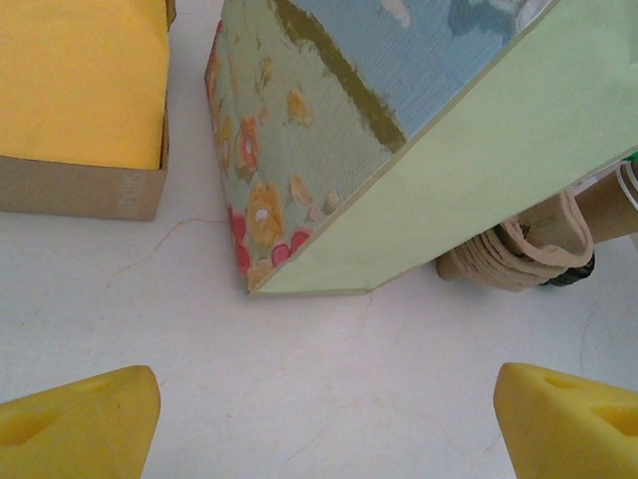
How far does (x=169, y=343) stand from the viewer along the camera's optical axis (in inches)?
9.13

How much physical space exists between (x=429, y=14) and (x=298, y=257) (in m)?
0.13

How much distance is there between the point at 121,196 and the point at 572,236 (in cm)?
34.7

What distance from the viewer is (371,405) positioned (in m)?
0.28

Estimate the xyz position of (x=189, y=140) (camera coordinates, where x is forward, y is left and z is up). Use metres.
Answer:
(0.305, 0.101, 0.077)

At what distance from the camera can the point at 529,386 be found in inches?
3.11

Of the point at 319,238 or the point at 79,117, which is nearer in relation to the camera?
the point at 319,238

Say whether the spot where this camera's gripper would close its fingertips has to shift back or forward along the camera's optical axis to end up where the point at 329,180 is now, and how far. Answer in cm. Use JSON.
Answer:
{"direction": "forward", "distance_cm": 9.6}

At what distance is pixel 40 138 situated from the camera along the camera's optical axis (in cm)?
21.9

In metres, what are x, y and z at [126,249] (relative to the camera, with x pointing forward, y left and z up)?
(0.244, 0.121, -0.007)

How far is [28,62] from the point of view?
23.9 centimetres

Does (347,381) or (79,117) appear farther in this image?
(347,381)

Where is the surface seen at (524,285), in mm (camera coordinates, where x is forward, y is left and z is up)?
(341, -179, -41)

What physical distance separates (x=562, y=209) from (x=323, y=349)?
0.24m

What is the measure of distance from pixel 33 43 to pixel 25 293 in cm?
16.0

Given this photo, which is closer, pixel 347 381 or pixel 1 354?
pixel 1 354

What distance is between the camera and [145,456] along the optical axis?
89 mm

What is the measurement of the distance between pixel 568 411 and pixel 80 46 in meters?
0.32

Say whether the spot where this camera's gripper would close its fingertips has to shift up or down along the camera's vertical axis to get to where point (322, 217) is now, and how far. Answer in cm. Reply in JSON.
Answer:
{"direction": "up", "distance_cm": 4.6}

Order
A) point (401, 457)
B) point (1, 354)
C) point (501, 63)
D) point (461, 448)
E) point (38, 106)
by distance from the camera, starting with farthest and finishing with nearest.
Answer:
point (461, 448) → point (401, 457) → point (38, 106) → point (1, 354) → point (501, 63)

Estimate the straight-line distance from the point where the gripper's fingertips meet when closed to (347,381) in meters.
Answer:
0.20

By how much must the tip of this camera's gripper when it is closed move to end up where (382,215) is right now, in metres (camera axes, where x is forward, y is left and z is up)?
(0.105, -0.030, 0.047)

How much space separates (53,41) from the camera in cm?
25.4

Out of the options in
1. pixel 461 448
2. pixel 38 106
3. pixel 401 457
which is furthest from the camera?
pixel 461 448

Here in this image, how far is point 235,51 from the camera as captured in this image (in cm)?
26.2

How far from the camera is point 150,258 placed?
24.9cm
